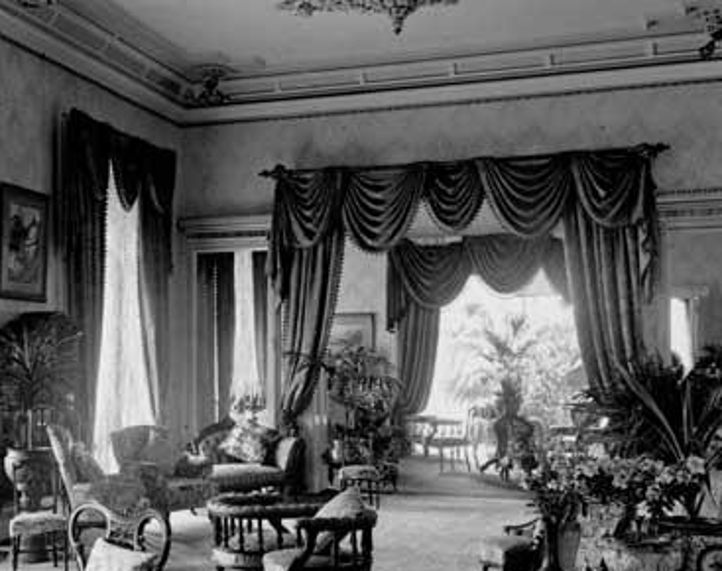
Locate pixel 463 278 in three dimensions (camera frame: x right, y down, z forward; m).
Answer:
(1.45, -0.09, 15.95)

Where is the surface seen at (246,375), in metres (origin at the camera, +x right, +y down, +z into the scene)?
(-1.42, 1.11, 13.50)

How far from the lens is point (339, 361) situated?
51.1 feet

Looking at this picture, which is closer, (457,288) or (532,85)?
(532,85)

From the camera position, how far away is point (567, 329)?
16597 millimetres

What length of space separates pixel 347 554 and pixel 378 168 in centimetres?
532

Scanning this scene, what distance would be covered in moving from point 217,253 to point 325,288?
142 cm

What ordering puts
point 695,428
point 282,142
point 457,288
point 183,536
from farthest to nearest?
point 457,288, point 282,142, point 183,536, point 695,428

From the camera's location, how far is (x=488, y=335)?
16455 millimetres

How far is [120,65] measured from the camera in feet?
33.4

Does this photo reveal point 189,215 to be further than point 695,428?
Yes

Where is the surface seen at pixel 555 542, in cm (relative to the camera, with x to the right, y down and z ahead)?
(67, 89, 385)

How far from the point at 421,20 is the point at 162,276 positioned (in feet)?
11.9

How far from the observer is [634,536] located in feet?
11.6

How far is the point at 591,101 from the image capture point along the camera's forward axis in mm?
10713

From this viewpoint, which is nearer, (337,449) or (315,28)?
(315,28)

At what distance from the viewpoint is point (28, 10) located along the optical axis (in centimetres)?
869

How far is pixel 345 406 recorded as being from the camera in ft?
49.7

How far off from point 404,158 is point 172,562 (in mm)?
4870

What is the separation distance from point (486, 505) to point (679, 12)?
18.0 feet

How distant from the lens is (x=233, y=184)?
11.6m

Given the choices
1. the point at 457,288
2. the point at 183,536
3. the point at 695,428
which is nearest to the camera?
the point at 695,428

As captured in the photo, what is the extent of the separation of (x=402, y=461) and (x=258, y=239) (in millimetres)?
5727
